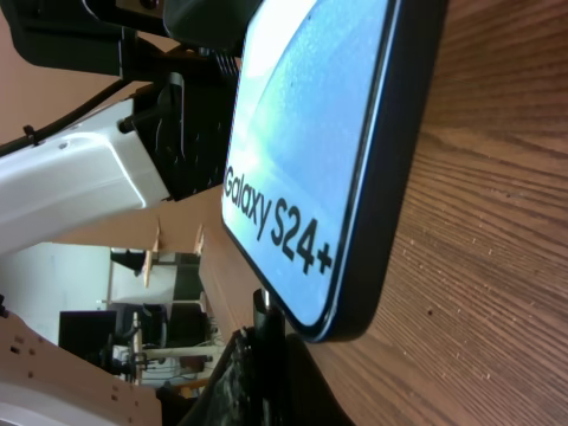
Estimate the camera's range to the spot at pixel <459, 246>. I'd say 9.6 inches.
What depth does the camera see the spot at pixel <559, 391> at? About 7.2 inches.
Please give distance of the spot at pixel <243, 275> from the spot at pixel <459, 246>. I get 17.3 inches.
Are the camera and the spot at pixel <243, 275> less than 57 inches apart? Write 1 for yes and 0 for no. 1
How much distance lies between the spot at pixel <146, 193> and the spot at pixel <169, 323>, point to point? They're about 158.0 inches apart.
